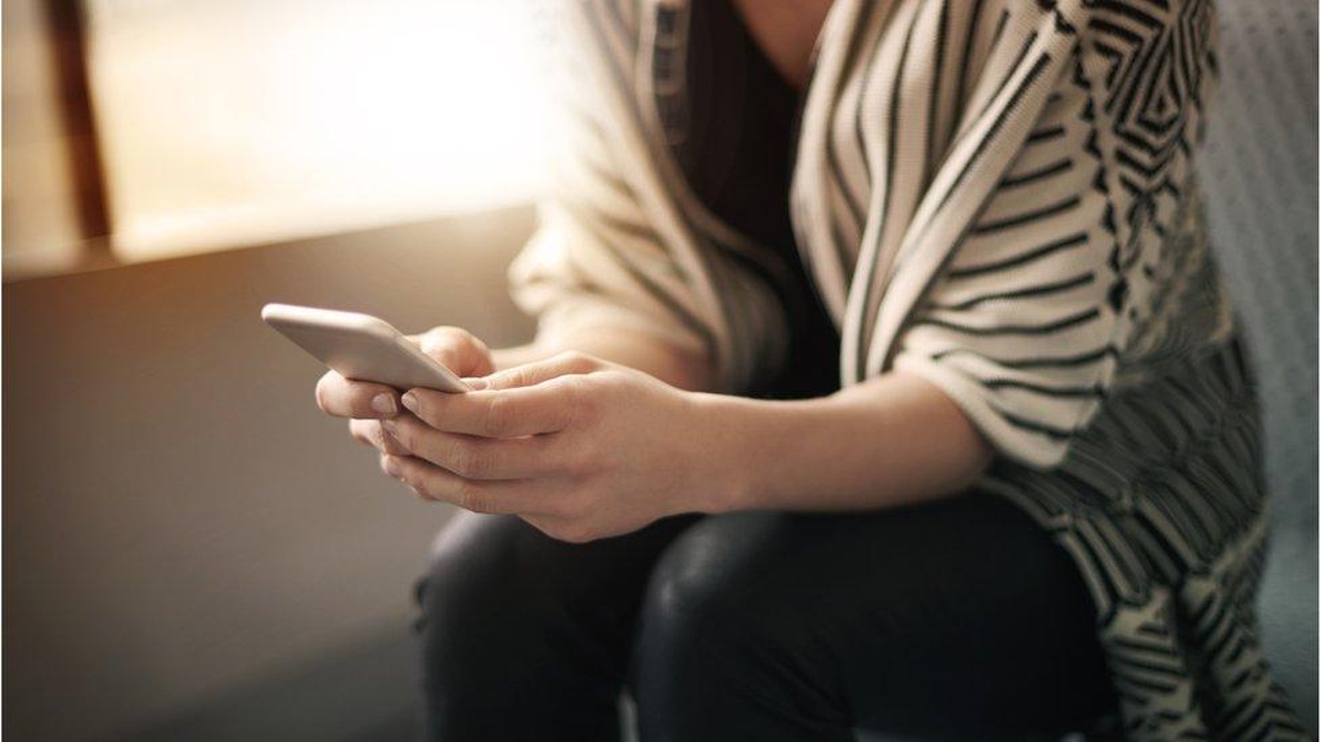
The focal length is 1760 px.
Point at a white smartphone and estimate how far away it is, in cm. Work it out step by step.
Location: (361, 348)
Endpoints: (261, 310), (467, 388)
Apparent size = sqrt((467 - 261)^2 + (388 - 310)^2) = 220 px
True size ≈ 11.7 cm
Depth = focal length * true size / apparent size = 1760 * 11.7 / 220 = 93.6 cm
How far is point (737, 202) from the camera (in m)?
1.35
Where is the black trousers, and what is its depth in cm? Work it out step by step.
Location: (764, 627)
Endpoints: (423, 633), (1094, 622)
Apparent size = sqrt((1094 - 423)^2 + (633 - 622)^2) = 671 px
True size ≈ 43.1 cm
Depth = focal length * true size / apparent size = 1760 * 43.1 / 671 = 113.0 cm
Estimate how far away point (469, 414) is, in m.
0.96
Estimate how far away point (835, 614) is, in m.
1.08
